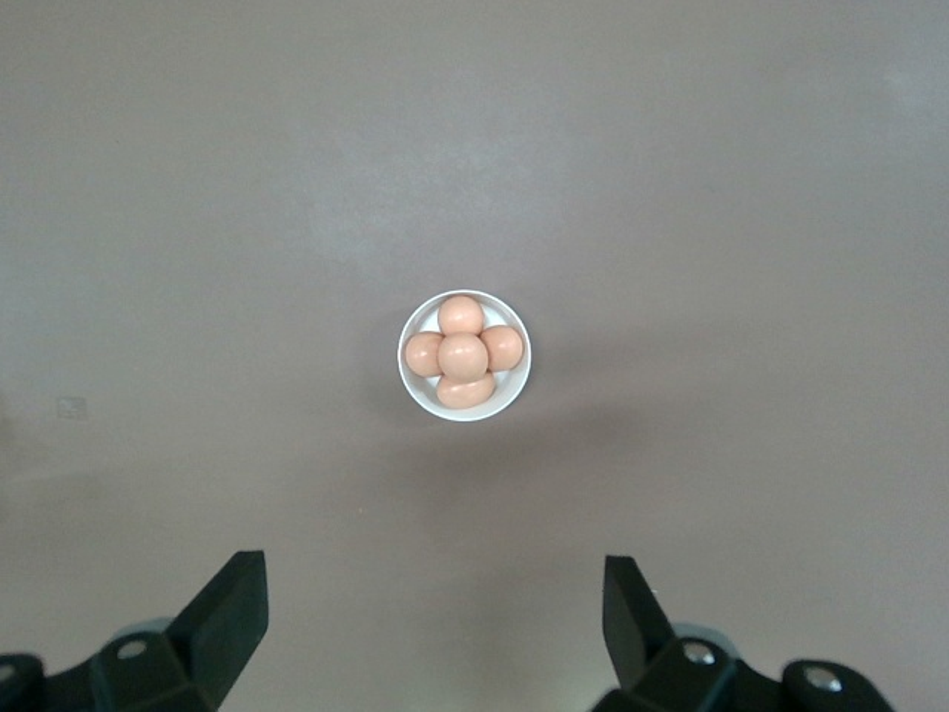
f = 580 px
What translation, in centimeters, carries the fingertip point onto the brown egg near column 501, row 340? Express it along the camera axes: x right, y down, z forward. (3.2, -7.6, 34.8)
